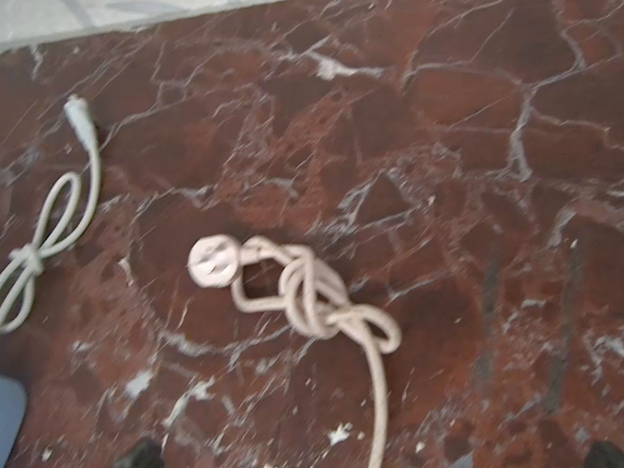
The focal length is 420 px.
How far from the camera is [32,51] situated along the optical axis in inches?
22.15

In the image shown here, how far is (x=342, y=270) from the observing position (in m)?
0.313

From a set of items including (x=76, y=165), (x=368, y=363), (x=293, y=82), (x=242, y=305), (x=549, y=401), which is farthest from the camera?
(x=76, y=165)

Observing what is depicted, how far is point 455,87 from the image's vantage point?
1.119 ft

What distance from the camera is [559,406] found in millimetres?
234

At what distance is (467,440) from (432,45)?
302 mm

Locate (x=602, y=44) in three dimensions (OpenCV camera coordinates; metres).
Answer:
(0.239, -0.146, 0.310)

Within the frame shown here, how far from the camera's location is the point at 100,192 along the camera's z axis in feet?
1.399

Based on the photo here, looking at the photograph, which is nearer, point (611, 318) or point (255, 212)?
point (611, 318)

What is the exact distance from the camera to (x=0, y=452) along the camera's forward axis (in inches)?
13.33

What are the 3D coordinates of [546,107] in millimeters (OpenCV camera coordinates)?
(186, -94, 307)

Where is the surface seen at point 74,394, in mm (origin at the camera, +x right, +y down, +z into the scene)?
(-176, 113, 350)

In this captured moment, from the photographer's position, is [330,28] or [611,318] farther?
[330,28]

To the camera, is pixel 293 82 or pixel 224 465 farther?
pixel 293 82

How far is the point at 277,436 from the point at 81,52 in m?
0.473

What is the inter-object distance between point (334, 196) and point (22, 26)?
51.8 centimetres

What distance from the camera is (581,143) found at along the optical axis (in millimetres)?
287

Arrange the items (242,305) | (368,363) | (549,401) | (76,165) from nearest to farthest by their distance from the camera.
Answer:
(549,401)
(368,363)
(242,305)
(76,165)

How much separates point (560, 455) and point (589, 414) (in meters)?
0.028

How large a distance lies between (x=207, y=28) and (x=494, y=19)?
0.303 metres

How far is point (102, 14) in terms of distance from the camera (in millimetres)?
559

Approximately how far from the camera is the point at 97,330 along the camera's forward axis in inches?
14.42

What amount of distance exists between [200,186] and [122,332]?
0.415ft
